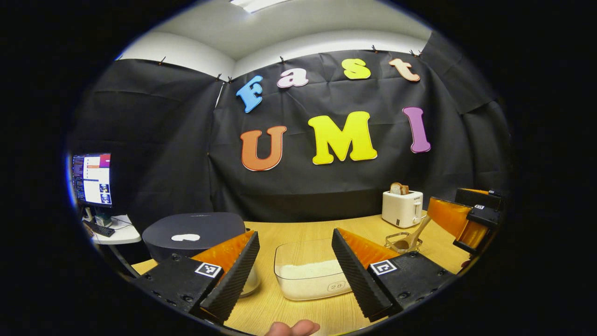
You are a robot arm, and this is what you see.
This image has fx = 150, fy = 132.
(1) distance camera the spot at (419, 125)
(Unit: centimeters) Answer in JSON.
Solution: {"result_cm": 54.8}
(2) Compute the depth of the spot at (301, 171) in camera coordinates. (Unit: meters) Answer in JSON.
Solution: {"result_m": 0.752}
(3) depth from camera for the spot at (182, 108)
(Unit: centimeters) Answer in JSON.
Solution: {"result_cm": 71.2}
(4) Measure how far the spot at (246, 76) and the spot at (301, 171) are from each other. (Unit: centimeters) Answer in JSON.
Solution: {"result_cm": 100.9}
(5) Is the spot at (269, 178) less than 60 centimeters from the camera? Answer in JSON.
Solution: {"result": false}
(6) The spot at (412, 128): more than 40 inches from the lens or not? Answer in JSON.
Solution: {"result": false}
